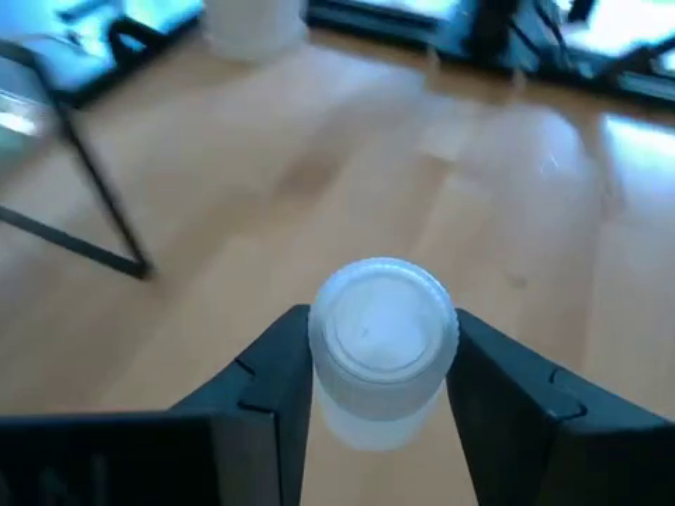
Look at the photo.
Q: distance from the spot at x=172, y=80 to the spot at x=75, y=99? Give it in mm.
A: 107 mm
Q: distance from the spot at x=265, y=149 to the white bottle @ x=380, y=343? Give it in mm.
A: 396 mm
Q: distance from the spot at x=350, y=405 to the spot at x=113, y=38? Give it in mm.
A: 624 mm
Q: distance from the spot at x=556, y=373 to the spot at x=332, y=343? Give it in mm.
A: 41 mm
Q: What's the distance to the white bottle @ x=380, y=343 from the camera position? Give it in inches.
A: 3.6 in
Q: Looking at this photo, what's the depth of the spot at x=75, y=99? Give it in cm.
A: 48.9 cm
